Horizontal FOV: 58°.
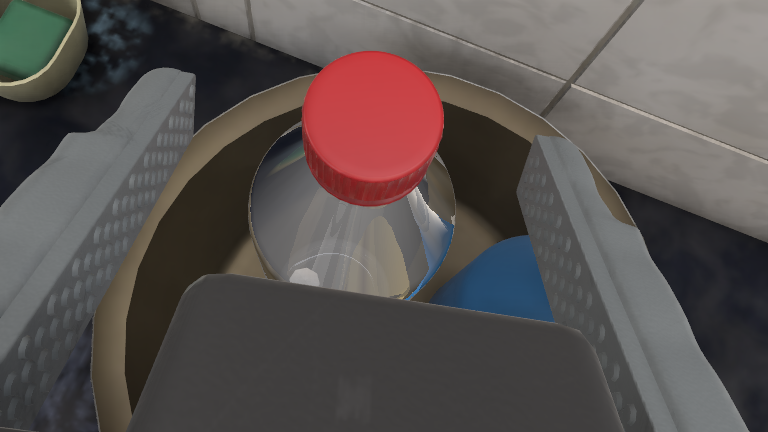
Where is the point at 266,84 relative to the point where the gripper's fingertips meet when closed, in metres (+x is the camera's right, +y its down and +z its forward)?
(-0.076, -0.071, 0.307)

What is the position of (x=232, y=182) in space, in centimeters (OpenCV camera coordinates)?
(-8.7, -1.9, 39.5)

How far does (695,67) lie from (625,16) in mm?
46

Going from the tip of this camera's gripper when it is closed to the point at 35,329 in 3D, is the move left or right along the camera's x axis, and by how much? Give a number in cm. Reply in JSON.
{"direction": "left", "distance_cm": 4.0}

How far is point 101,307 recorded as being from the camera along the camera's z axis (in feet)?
1.113

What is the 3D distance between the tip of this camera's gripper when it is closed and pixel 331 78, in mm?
16

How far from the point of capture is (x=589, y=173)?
6.03 inches

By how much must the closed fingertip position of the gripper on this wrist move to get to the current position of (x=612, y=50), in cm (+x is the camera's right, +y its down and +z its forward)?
(12.0, -6.4, 18.0)

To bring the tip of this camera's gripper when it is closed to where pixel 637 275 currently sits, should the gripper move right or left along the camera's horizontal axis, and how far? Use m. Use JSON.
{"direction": "right", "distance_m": 0.049}

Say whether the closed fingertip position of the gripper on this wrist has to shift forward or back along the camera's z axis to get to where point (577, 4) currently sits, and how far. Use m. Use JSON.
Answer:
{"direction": "forward", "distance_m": 0.158}

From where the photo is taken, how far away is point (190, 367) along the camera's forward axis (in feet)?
0.138

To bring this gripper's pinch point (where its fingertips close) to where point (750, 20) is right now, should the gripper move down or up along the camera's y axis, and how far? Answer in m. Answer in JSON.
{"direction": "up", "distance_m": 0.064}

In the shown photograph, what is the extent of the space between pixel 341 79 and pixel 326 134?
14mm

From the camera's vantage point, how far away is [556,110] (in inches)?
16.61

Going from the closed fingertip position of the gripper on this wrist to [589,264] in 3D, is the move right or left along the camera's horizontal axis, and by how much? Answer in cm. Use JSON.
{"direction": "right", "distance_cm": 4.1}

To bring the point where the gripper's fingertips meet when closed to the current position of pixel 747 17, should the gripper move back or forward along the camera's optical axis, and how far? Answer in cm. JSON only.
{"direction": "forward", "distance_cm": 12.6}

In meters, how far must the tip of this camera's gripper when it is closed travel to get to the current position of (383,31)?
0.259

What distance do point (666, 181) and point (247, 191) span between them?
10.71 inches

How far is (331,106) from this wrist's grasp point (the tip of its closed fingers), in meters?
0.014

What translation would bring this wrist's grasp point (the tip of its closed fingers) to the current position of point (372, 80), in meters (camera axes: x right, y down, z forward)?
(0.002, -0.012, -0.008)
